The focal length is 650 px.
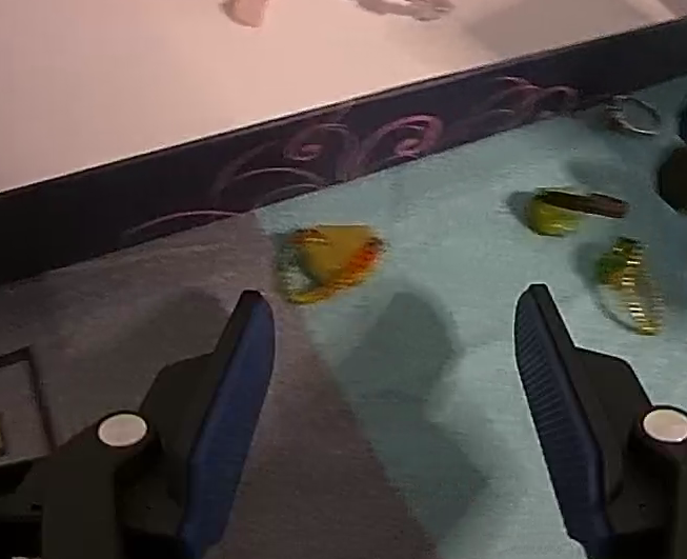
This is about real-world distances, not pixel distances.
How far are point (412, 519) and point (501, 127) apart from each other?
10.9 cm

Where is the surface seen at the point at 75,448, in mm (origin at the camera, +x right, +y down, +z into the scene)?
(-35, 24, 79)

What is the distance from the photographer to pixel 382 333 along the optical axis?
0.484 feet

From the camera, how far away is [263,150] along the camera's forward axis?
14.1cm

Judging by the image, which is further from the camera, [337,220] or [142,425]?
[337,220]

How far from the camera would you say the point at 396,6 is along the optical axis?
20.6cm

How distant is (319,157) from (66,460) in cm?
9.7

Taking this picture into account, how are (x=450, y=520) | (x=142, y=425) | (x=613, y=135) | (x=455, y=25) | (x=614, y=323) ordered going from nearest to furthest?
(x=142, y=425) < (x=450, y=520) < (x=614, y=323) < (x=613, y=135) < (x=455, y=25)

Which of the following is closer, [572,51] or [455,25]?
[572,51]

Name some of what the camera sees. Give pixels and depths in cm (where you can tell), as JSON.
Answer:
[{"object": "tray", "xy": [282, 167], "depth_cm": 15.0}, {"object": "silver ring", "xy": [629, 117]}, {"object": "orange-green trinket", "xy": [329, 264], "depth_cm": 14.8}, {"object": "green ring", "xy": [561, 212]}]

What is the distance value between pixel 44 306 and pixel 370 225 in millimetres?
83

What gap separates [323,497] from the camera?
0.128 metres

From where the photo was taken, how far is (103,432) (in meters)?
0.083

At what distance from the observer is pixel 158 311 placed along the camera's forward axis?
0.479 feet

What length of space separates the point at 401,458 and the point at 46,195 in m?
0.091

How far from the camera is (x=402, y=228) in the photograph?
16.2 centimetres

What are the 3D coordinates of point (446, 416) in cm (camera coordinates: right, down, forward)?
(2.2, 3.0, 13.8)

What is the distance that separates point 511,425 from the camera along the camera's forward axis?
0.452 ft
